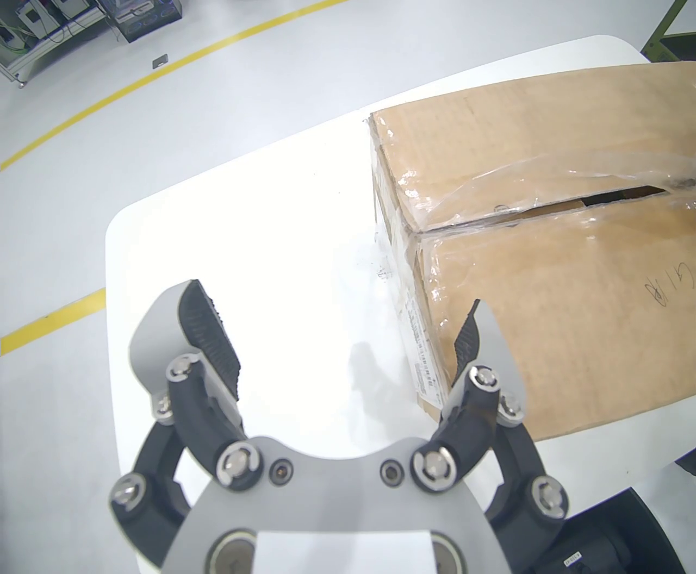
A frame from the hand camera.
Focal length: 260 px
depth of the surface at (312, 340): 33 cm
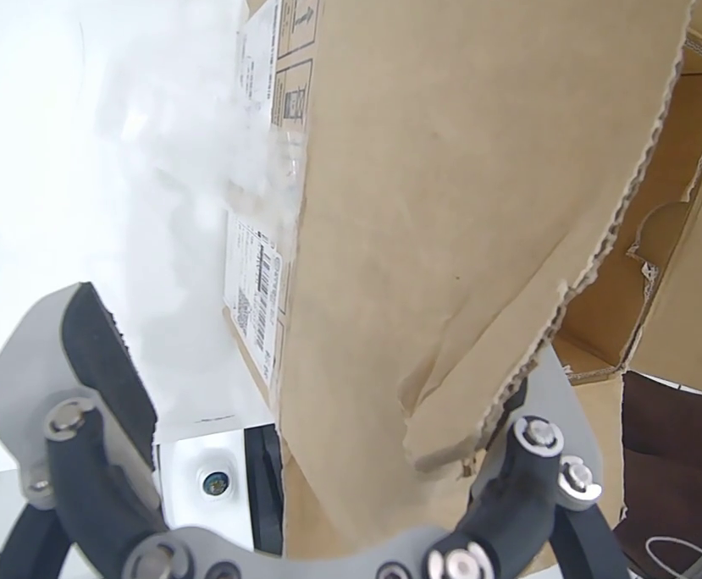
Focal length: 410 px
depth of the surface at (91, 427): 8 cm
